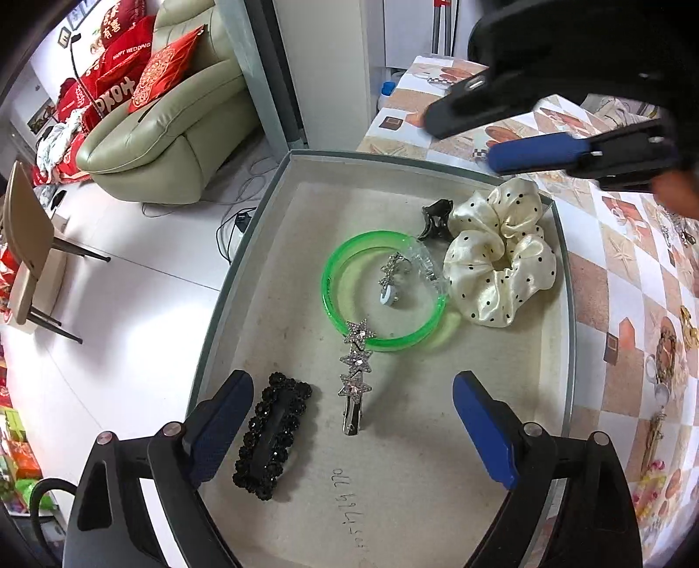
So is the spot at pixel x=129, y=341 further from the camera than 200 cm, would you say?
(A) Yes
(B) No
B

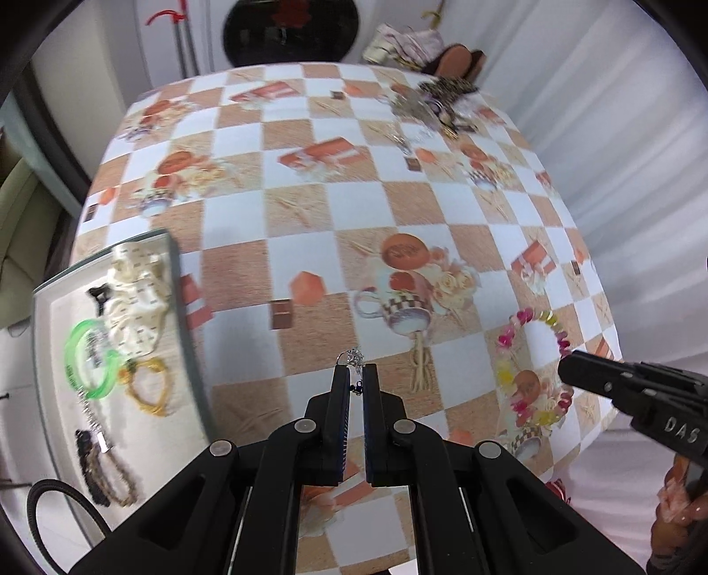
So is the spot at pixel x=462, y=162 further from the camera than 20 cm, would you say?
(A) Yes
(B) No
A

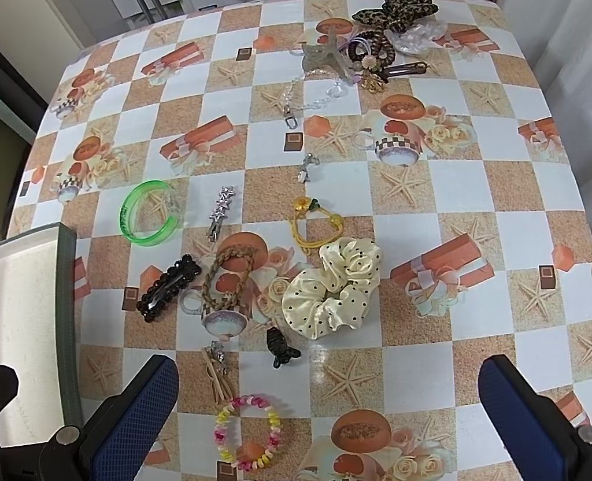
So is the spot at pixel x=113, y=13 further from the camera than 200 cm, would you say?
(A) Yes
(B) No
B

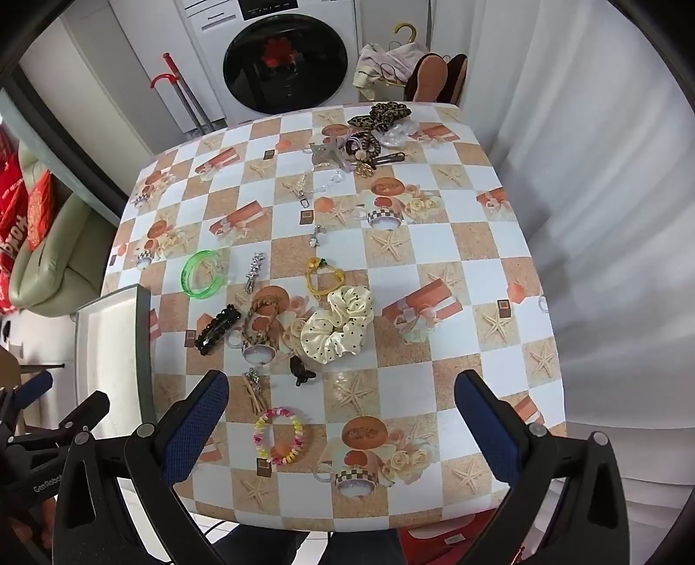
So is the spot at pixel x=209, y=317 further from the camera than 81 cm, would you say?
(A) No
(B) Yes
A

